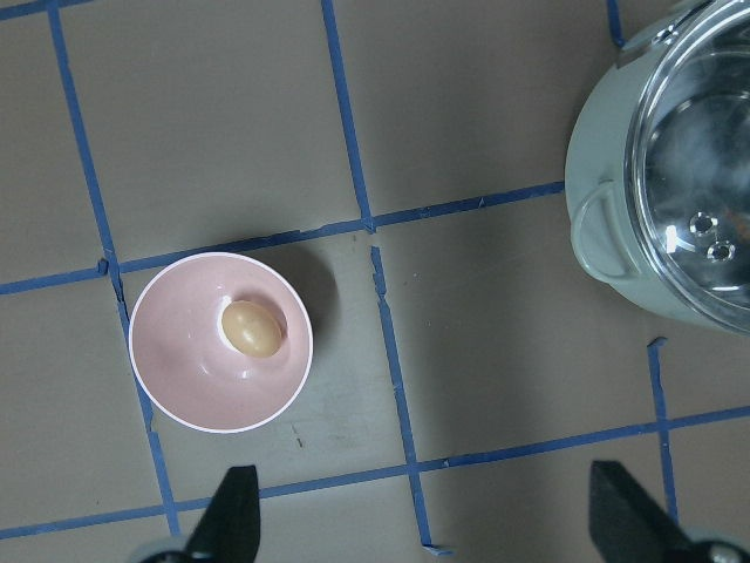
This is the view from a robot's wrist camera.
Sweeping your eyes across the image from right to left, which do you reach first, the egg at 251,327 or the lid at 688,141?
the lid
After applying np.flipud to the image, which would appear higher, the egg at 251,327 or the lid?
the egg
Suppose someone at the camera is told the egg at 251,327 is leftward of the lid. Were they told the truth?
yes
